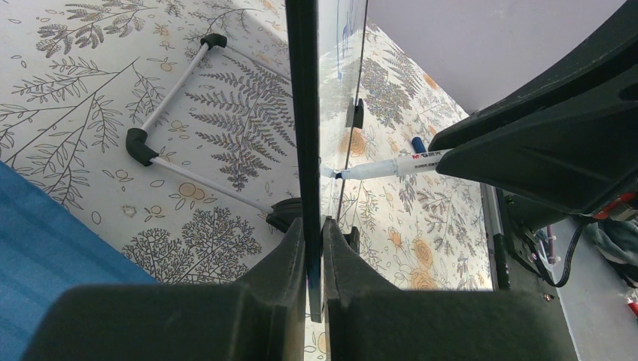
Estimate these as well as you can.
Operator: how far left-right is the blue marker cap relative to the hand
A. right: 5.3 in
B. left: 5.3 in
Robot: A.
Operator: Measured only along the gripper's pointing direction, how far away from the fingertips is the blue marker cap?
A. 5.8 in
B. 3.5 in
C. 9.6 in
D. 16.0 in
Robot: C.
